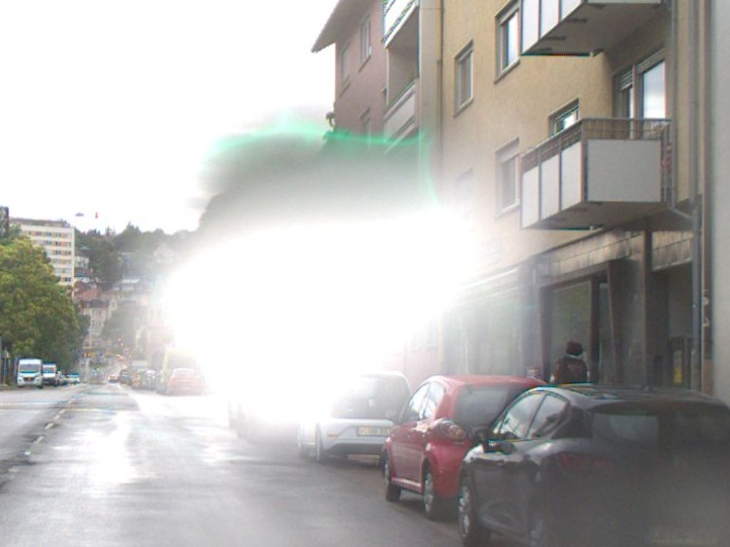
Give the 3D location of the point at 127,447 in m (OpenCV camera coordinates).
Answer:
(-4.38, 3.07, 29.89)

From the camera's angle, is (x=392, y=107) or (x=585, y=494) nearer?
(x=585, y=494)

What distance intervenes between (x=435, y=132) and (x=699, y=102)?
17.1 meters

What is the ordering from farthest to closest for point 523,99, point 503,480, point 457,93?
point 457,93 > point 523,99 > point 503,480

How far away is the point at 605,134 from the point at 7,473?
949 centimetres

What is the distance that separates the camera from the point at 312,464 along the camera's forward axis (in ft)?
85.7

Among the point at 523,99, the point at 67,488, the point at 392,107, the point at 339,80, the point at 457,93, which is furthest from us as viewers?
the point at 339,80

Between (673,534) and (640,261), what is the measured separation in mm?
13913

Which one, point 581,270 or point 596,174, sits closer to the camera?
point 596,174

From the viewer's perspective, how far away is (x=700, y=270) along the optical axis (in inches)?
891

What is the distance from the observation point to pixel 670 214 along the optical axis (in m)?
24.4

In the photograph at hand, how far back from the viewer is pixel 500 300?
3319cm

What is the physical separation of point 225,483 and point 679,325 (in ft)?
25.6

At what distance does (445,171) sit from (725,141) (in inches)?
688

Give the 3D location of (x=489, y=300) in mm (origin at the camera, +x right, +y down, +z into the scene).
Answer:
(2506, 551, 34051)

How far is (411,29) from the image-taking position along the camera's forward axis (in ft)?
138

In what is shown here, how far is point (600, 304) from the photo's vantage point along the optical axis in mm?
30297

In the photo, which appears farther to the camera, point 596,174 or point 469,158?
point 469,158

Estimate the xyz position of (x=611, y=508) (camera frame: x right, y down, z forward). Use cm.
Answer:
(175, 161, 1196)

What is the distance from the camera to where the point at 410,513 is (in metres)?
18.1

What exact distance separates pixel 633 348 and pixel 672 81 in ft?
13.3

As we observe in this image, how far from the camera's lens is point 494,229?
34.6 m

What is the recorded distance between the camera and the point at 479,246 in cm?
3582
